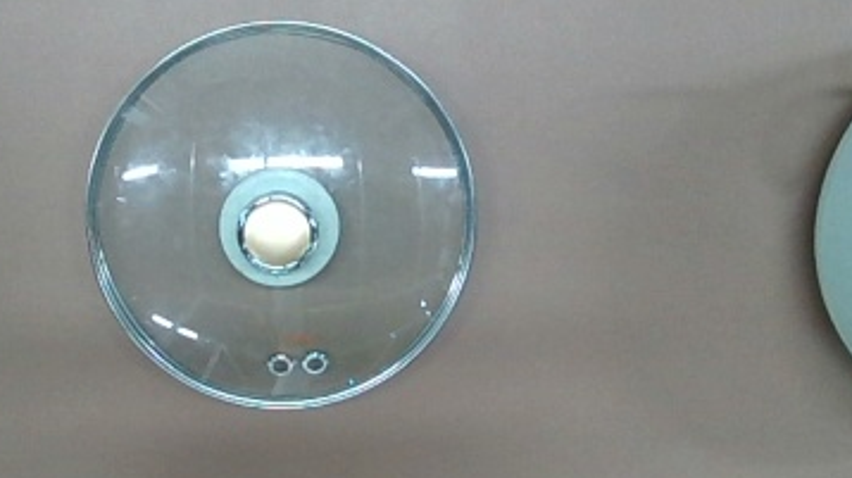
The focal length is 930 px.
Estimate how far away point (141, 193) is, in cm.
56.9
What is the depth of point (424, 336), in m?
0.573
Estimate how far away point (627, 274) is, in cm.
57.4
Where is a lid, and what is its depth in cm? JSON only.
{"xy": [284, 208], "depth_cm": 51.4}
